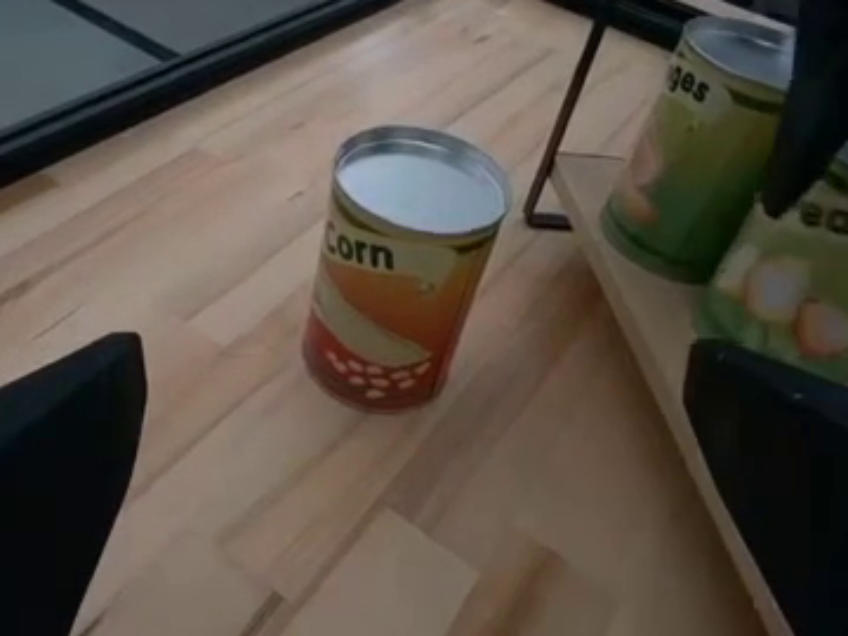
The green-labelled can at pixel (691, 180) lies to the gripper's right.
Straight-line range from the fingertips to the orange-labelled corn can at pixel (418, 184): 17.9 cm.
Looking down the gripper's axis, the fingertips are behind the green-labelled can at pixel (691, 180) by 21.5 cm.
